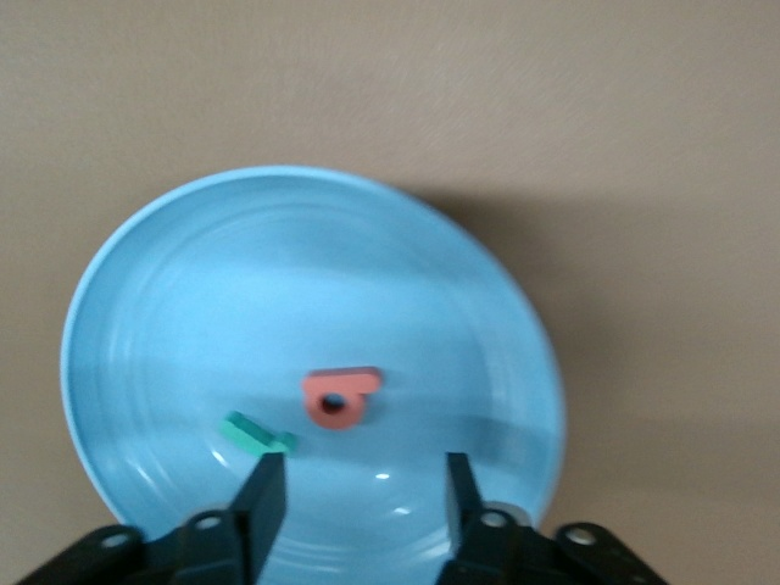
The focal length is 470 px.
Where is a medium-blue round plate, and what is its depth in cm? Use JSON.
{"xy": [146, 267], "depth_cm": 18.0}
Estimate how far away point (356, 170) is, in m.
0.177
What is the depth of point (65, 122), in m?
0.182
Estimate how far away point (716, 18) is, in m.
0.153
